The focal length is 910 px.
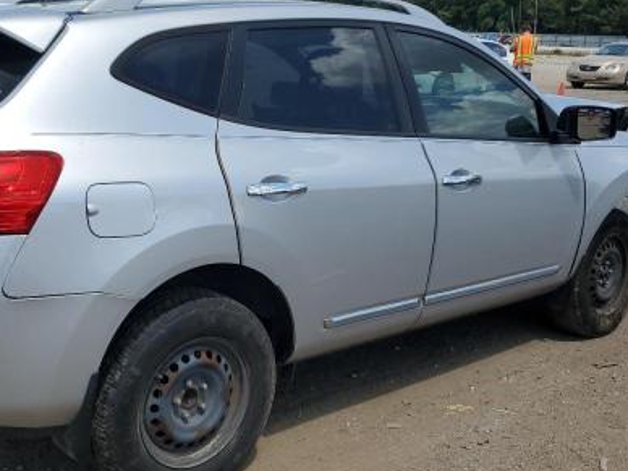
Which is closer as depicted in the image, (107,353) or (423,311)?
(107,353)

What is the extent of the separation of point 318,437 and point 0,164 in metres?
1.93

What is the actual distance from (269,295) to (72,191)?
102cm

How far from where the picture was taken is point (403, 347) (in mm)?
5150

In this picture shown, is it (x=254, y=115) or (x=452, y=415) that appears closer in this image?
(x=254, y=115)

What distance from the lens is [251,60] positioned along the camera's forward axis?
3571mm

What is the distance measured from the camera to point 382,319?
404 cm

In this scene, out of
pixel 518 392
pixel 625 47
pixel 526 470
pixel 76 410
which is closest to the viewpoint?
pixel 76 410

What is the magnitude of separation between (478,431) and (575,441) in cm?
42

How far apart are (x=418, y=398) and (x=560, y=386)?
79cm

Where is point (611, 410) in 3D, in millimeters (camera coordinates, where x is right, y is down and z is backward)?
(1411, 834, -4440)

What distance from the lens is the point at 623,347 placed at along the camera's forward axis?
210 inches

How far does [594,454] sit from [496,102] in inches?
69.0

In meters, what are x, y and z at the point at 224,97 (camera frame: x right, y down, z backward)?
(-0.34, -0.52, -3.42)

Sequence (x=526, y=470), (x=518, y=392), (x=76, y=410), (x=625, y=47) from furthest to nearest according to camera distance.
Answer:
(x=625, y=47) → (x=518, y=392) → (x=526, y=470) → (x=76, y=410)

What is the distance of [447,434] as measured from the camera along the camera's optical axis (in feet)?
13.4

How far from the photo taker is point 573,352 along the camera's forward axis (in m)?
5.23

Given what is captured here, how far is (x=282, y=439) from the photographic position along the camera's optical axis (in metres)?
3.98

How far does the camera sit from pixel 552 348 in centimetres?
526

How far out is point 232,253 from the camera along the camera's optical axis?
3.28m

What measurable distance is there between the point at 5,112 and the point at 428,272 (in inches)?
80.9

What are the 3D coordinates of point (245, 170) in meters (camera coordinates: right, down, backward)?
(-0.25, -0.24, -3.35)

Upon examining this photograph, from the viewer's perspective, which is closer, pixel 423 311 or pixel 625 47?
pixel 423 311
